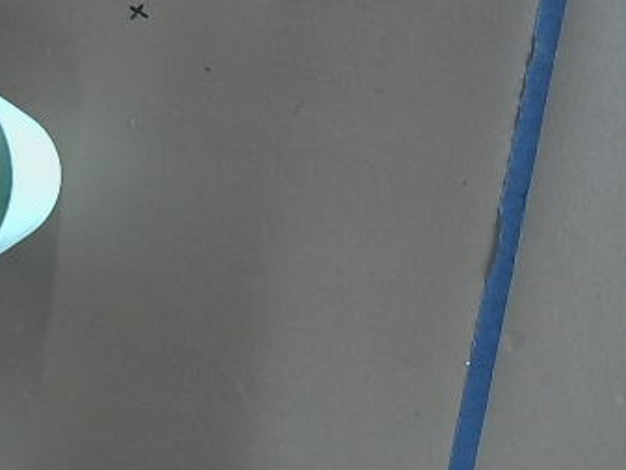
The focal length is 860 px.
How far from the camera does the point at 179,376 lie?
0.356 m

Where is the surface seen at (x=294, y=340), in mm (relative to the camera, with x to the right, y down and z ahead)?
(-8, 43, 355)

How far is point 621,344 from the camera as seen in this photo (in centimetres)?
35.5

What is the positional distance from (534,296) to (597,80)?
0.090 m

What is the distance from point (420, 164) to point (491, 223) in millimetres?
37

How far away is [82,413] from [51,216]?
83 mm

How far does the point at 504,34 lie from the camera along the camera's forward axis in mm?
346

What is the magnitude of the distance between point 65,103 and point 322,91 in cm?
10.6

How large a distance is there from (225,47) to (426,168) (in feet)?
0.313

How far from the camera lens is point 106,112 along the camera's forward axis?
349 millimetres

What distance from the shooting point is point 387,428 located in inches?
14.08

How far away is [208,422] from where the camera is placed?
358 mm

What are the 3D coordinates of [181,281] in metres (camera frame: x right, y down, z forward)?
(-0.054, 0.019, 0.353)

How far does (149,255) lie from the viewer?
0.352 metres

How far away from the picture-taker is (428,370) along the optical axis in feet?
1.167

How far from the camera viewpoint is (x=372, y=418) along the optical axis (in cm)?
35.7

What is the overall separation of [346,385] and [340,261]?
5.1 cm

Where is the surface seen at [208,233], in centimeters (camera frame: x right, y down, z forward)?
(-4.3, -0.1, 35.2)
